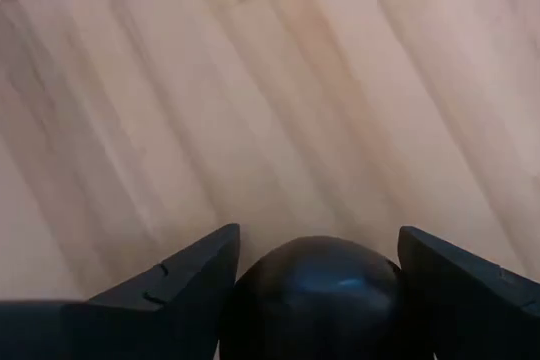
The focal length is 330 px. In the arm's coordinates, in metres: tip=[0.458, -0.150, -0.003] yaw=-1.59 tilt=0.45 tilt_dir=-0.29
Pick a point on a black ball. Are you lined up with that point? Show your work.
Black ball: at (317, 290)
Spot straight below the gripper: (325, 236)
Error right in the picture: about -0.009 m
Error up in the picture: about -0.009 m
Picture right, in the arm's axes = (cos(yaw), sin(yaw)) = (cos(-1.59), sin(-1.59)) = (-0.019, -1.000)
Picture up, in the arm's axes = (-sin(yaw), cos(yaw)) = (1.000, -0.019)
Move = error right * picture right + error up * picture up = -0.009 * (-0.019, -1.000) + (-0.009) * (1.000, -0.019) = (-0.009, 0.009) m
New position = tip + move = (0.458, -0.150) + (-0.009, 0.009) = (0.449, -0.141) m
Distance to move = sqrt((-0.009)^2 + 0.009^2) = 0.013 m
Lined up (within 0.02 m)? 0.013 < 0.02, so yes
